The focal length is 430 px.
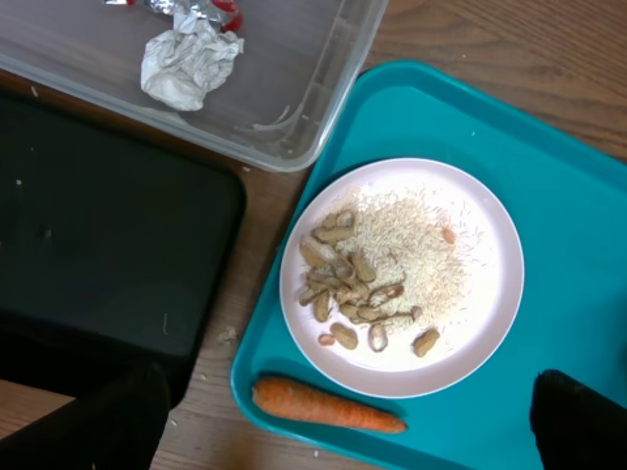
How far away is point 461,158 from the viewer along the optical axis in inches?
12.49

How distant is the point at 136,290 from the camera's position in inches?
12.95

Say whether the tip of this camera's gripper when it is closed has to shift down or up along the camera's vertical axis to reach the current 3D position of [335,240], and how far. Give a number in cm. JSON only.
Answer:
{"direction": "up", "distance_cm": 3.0}

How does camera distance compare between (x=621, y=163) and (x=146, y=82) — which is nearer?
(x=146, y=82)

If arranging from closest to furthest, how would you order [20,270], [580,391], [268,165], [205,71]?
[580,391], [205,71], [268,165], [20,270]

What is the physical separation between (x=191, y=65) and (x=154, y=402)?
22.5cm

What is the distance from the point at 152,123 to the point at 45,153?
0.290 feet

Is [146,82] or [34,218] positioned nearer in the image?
[146,82]

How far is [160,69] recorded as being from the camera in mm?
269

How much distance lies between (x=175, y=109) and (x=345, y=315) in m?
0.191

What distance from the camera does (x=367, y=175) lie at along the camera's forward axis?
308 mm

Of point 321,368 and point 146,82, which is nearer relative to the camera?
point 146,82

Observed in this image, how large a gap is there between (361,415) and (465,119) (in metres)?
0.246

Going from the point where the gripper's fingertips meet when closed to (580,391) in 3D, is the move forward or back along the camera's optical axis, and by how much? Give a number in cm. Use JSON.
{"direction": "back", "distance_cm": 2.0}

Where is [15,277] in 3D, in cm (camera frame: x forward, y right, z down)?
(32.5, -21.5, 3.1)

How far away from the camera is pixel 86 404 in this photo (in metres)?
0.074

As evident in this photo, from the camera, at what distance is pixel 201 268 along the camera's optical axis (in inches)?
12.89

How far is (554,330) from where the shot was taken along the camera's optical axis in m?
0.344

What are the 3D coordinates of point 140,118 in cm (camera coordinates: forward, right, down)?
(28.2, -11.0, -7.5)

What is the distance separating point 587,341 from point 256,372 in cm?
28.3

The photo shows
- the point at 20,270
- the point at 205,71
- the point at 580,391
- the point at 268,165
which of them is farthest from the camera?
the point at 20,270

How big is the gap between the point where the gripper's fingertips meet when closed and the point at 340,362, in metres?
0.250

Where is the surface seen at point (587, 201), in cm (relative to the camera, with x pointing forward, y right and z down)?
(32.6, 22.3, -2.7)

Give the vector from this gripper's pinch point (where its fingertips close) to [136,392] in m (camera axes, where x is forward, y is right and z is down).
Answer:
(-0.009, -0.042, -0.003)

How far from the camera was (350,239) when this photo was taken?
313 mm

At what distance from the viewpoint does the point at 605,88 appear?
1.025 feet

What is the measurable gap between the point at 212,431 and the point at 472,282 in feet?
0.801
